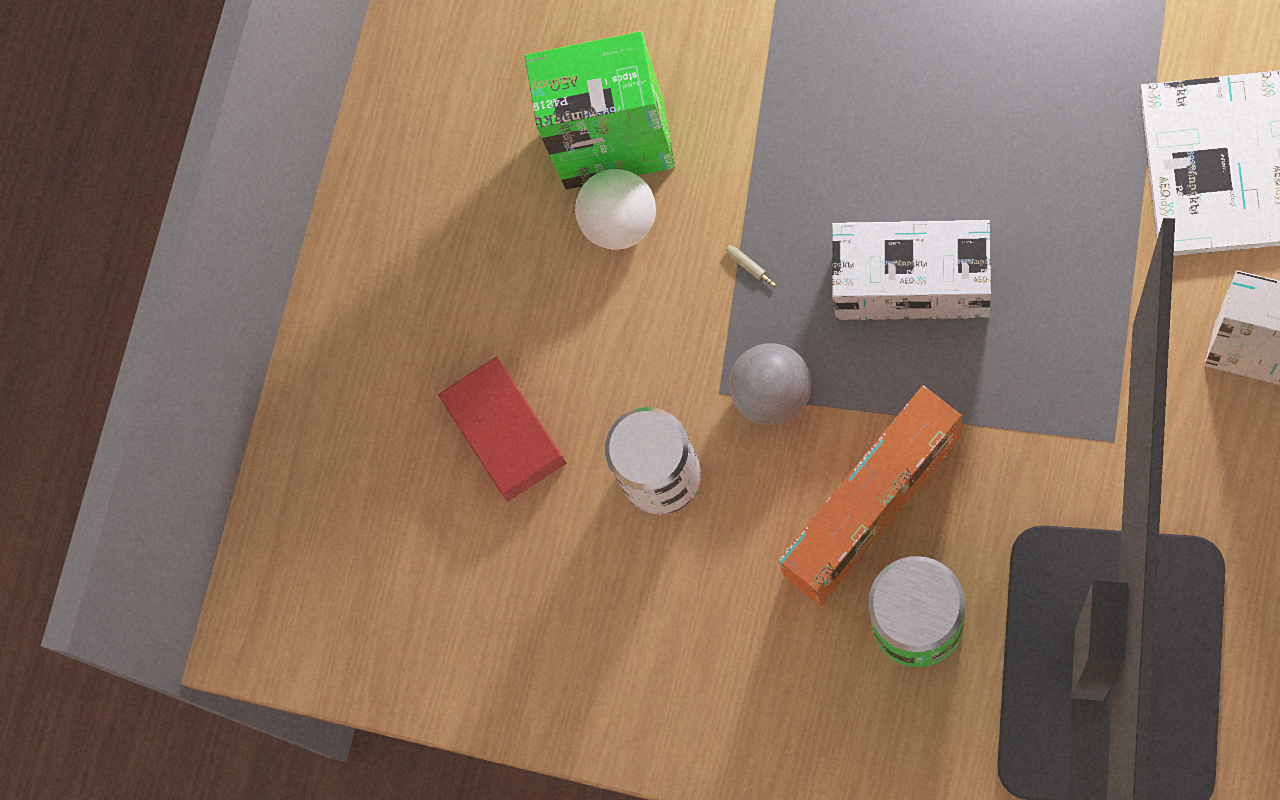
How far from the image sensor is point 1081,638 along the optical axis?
2.090 meters

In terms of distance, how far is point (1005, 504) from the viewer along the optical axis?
7.419ft

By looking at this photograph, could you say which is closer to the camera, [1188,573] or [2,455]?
[1188,573]

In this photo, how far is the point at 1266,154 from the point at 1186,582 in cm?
35.9

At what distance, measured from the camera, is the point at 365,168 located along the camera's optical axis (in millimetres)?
2379

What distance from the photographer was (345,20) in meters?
2.352

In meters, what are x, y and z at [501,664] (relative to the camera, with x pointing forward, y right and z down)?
(2.278, -0.113, 0.216)

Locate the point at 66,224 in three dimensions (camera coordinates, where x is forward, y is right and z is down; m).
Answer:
(3.110, -0.639, -0.195)

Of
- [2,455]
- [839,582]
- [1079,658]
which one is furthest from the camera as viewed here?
[2,455]

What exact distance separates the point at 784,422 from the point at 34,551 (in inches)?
43.44

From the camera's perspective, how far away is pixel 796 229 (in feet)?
7.634

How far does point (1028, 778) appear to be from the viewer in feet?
7.231

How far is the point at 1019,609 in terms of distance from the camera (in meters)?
2.233

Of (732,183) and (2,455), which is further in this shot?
(2,455)

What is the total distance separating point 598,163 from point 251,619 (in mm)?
473

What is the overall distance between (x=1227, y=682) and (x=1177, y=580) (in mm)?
89

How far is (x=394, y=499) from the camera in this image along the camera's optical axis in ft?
7.598
